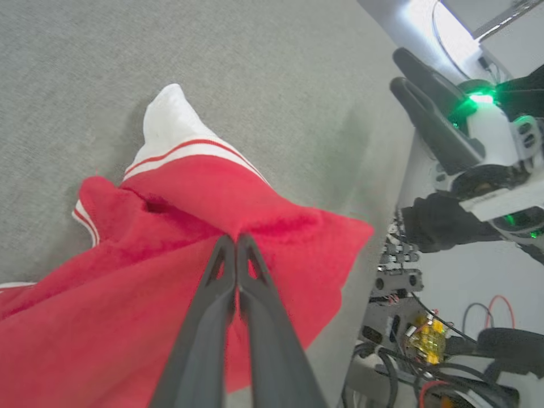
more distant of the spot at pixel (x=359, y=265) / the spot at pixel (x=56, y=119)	spot at pixel (x=359, y=265)
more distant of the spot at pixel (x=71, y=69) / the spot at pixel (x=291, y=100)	spot at pixel (x=291, y=100)
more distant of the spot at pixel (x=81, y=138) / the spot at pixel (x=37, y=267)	spot at pixel (x=81, y=138)
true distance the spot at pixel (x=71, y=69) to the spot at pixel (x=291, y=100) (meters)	0.220
